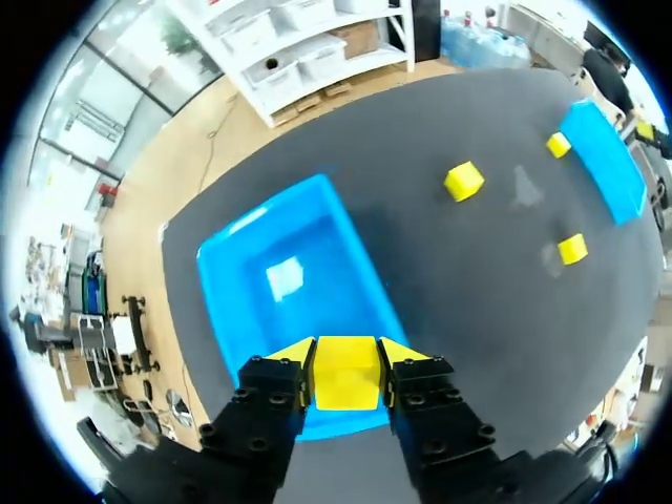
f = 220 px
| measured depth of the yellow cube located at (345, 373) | 9.2cm |
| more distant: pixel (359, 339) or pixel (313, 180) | pixel (313, 180) |
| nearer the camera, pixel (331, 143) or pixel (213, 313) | pixel (213, 313) |
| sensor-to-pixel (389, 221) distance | 24.7cm |
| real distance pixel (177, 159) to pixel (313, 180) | 218.7cm |
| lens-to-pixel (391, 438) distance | 19.3cm |
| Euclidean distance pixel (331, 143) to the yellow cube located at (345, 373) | 28.8cm |
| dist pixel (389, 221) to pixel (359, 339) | 16.5cm |
